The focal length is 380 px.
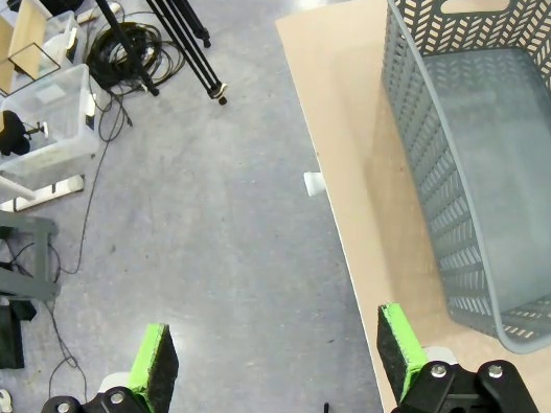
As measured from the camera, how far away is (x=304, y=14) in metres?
0.41

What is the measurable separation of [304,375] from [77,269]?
93.9 centimetres

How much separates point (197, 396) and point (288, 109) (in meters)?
1.07

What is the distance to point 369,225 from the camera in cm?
34.7

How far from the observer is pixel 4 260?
1397 millimetres

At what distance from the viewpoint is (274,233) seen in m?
1.25

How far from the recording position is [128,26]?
1529 mm

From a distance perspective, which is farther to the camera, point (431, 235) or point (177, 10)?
point (177, 10)

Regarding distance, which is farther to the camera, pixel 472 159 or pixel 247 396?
pixel 247 396

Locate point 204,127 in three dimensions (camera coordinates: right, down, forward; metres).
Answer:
(-0.267, -0.298, 1.382)

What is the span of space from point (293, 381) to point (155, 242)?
67.6 centimetres

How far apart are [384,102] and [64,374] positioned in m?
1.51

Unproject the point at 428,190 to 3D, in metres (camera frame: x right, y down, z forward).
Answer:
(0.131, -0.014, 0.306)

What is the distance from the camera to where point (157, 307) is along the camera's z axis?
124.9 cm

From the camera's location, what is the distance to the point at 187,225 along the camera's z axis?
130.1cm

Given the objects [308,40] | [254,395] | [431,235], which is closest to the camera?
[431,235]

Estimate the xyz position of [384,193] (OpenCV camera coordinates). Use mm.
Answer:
(104, -12, 352)

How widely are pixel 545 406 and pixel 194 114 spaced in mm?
1384

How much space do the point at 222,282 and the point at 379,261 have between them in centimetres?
96.1

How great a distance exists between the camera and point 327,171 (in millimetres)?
365

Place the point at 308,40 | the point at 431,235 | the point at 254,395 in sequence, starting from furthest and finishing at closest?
the point at 254,395 > the point at 308,40 > the point at 431,235

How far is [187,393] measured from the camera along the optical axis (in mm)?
1166

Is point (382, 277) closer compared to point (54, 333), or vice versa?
point (382, 277)
